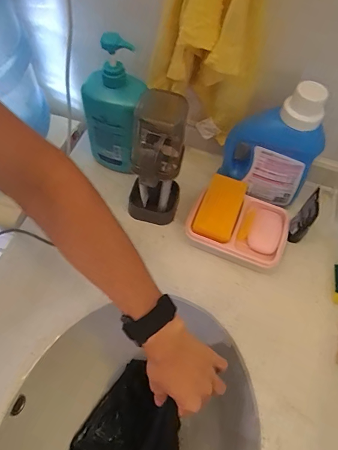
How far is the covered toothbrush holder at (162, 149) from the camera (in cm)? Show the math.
Edges: (163, 90), (150, 222)
Physical size ≈ 20.2 cm
Apparent size = √((163 − 150)² + (222 − 90)²) = 133 px
Focal length ≈ 350 px
Depth = focal length × physical size / apparent size = 350 × 20.2 / 133 = 53.2 cm
